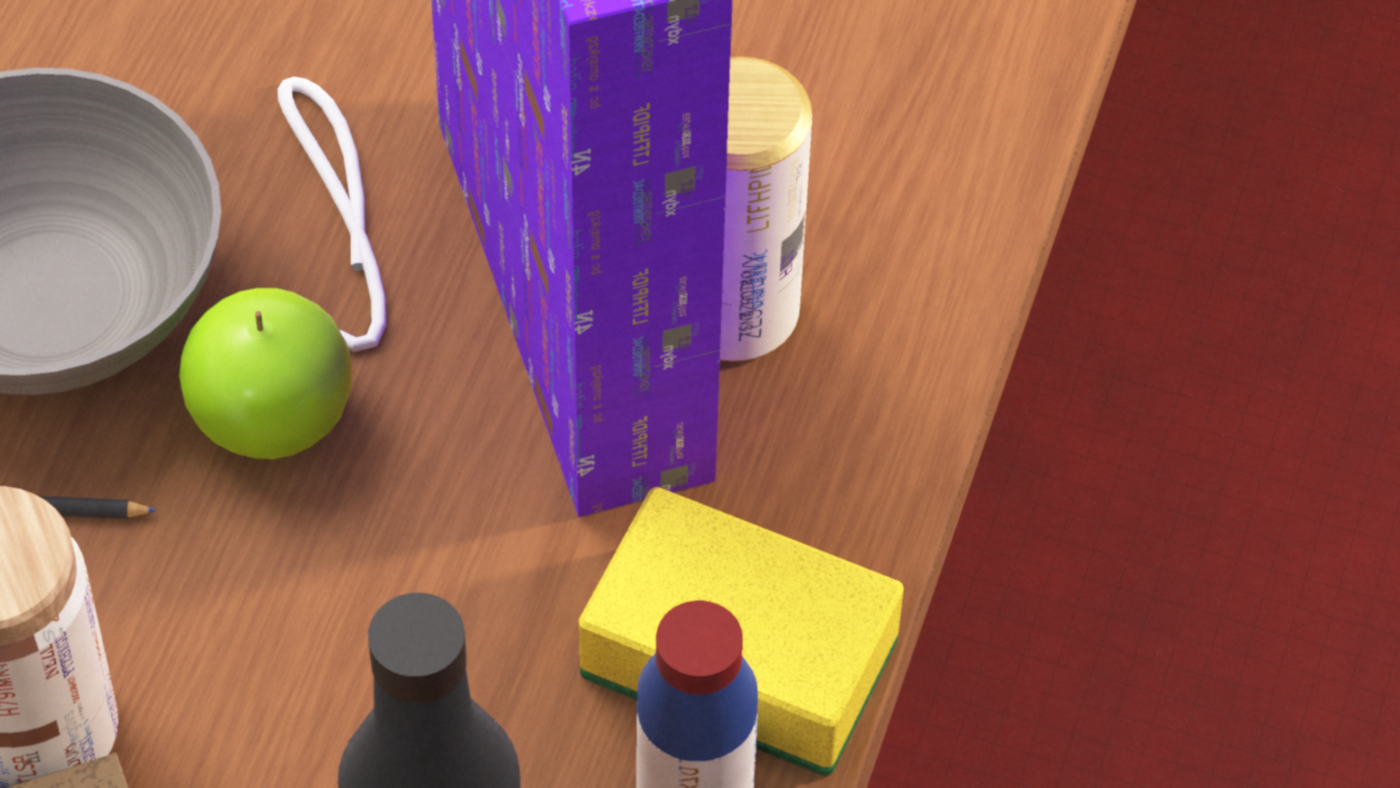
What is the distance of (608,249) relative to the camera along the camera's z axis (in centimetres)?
136.5

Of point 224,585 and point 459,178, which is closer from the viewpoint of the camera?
point 224,585

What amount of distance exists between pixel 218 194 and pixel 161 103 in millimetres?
51

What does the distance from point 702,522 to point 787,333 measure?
0.389ft

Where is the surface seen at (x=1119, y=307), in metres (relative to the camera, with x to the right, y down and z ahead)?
(0.259, -0.053, 2.411)

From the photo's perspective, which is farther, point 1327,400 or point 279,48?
point 1327,400

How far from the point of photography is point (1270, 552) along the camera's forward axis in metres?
2.315

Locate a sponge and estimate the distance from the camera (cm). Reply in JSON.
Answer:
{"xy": [780, 606], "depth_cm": 143.7}

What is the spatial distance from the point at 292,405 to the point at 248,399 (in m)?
0.017

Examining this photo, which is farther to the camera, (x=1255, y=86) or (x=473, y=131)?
(x=1255, y=86)

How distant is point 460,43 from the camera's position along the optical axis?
1.495m

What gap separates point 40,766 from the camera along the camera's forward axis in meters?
1.408

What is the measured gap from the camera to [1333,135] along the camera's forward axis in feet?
8.164

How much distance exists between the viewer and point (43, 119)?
61.64 inches

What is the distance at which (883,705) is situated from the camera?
1463 mm

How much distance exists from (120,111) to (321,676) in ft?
0.831

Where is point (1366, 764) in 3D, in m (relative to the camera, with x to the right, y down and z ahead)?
(0.382, 0.212, 2.237)

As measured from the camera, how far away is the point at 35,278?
1.559m
